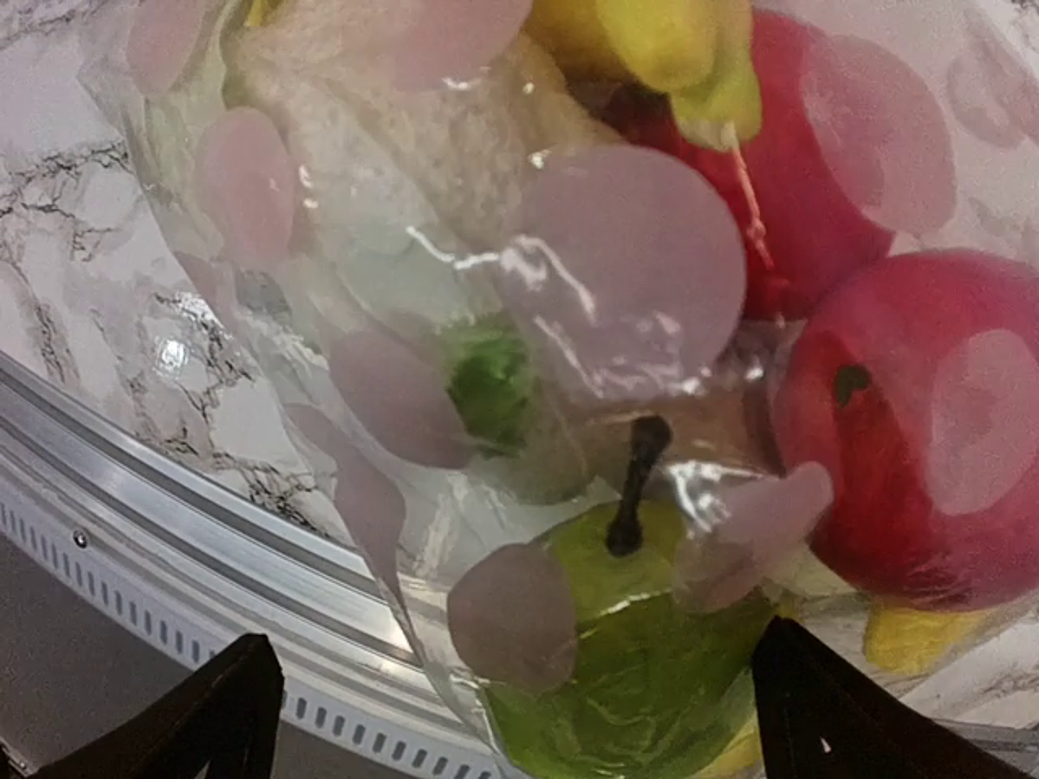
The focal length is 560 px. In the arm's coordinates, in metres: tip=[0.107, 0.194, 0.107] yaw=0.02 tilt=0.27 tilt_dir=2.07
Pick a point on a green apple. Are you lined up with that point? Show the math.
Green apple: pixel (650, 656)
Spot straight below the gripper: (550, 472)
Offset right in the image ≈ 0.019 m
Offset up in the image ≈ 0.022 m (measured parallel to the ground, though from here the point appears below the landing spot)
Image right, in the arm's axes = (cos(yaw), sin(yaw)) = (cos(0.02), sin(0.02)) = (1.000, 0.020)
Image up, in the arm's axes = (-sin(yaw), cos(yaw)) = (-0.020, 1.000)
Move = offset right × image right + offset up × image up = 0.019 × (1.000, 0.020) + 0.022 × (-0.020, 1.000) = (0.019, 0.022) m
Goal = tip + move = (0.107, 0.194) + (0.019, 0.022) = (0.126, 0.216) m
Length of the move = √(0.019² + 0.022²) = 0.029 m
Lined up (within 0.02 m)? 0.029 ≥ 0.02, so no
